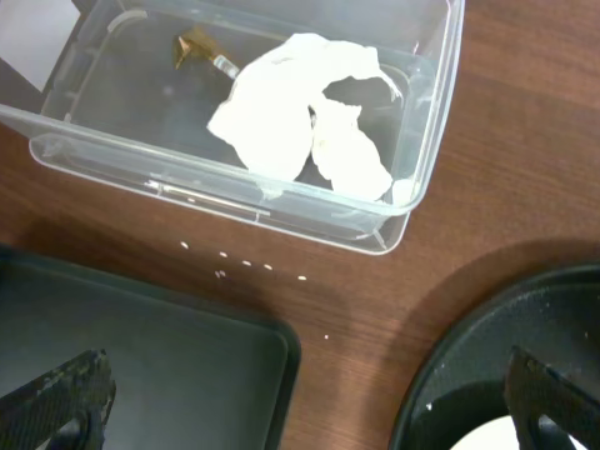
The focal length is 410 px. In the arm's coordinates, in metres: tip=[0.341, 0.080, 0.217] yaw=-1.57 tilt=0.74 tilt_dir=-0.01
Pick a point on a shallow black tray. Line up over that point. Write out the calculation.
Shallow black tray: at (13, 310)
Spot straight below the gripper: (305, 351)
Error right in the picture ≈ -0.231 m
Error up in the picture ≈ 0.028 m
Picture right, in the arm's axes = (cos(yaw), sin(yaw)) = (cos(-1.57), sin(-1.57)) = (0.001, -1.000)
Picture up, in the arm's axes = (-sin(yaw), cos(yaw)) = (1.000, 0.001)
Move = error right · picture right + error up · picture up = -0.231 · (0.001, -1.000) + 0.028 · (1.000, 0.001) = (0.028, 0.231) m
Target = tip + move = (0.341, 0.080) + (0.028, 0.231) = (0.369, 0.311) m
Distance to move = √(0.028² + 0.231²) = 0.233 m
Already lined up (within 0.02 m)? 0.233 ≥ 0.02, so no
